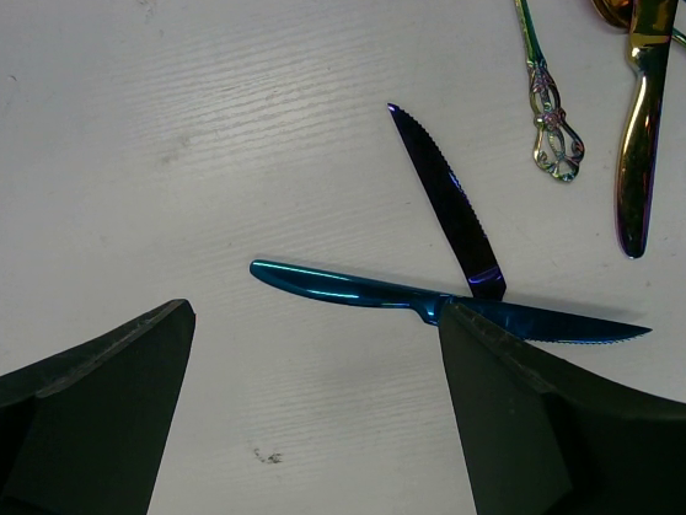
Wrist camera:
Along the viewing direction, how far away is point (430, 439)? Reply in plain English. The depth is 27.8 cm.
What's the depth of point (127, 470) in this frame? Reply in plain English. Somewhere near 10.4 cm.
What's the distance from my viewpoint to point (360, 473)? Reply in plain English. Depth: 28.3 cm.
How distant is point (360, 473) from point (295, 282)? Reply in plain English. It's about 12.1 cm.
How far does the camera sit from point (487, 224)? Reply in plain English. 26.2 cm from the camera.
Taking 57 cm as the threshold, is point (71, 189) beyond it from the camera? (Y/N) N
